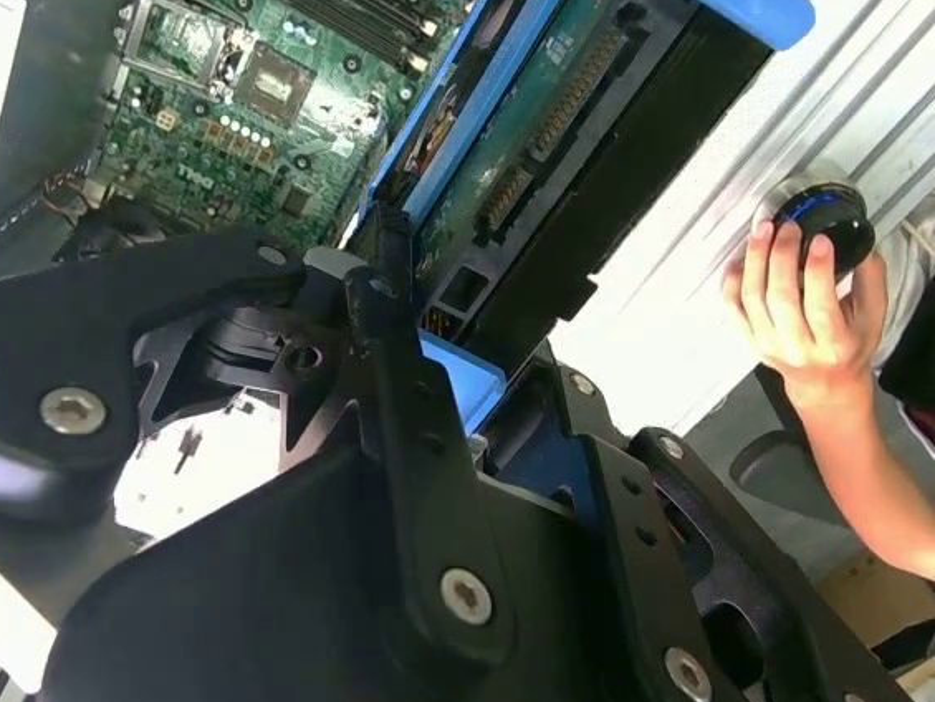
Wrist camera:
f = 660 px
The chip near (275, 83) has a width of 0.04 m.
